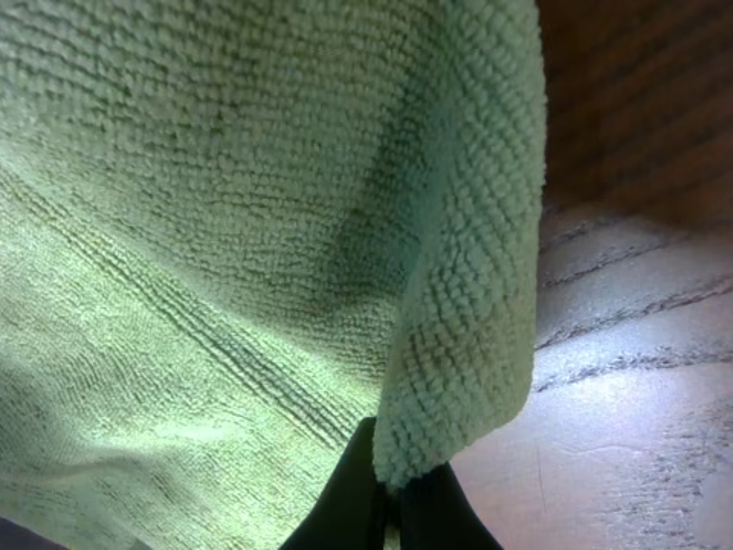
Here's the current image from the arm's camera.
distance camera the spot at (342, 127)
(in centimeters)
About 7.9 cm from the camera.

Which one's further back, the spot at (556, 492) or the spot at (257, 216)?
The spot at (556, 492), I'd say.

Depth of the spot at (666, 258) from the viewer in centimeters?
Its depth is about 7.8 cm.

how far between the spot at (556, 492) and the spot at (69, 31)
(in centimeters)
Approximately 12.3 cm.

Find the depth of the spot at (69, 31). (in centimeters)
It's 6.9 cm away.

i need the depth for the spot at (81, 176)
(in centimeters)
That's 8.4 cm.

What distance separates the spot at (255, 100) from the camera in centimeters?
That's 7.6 cm.

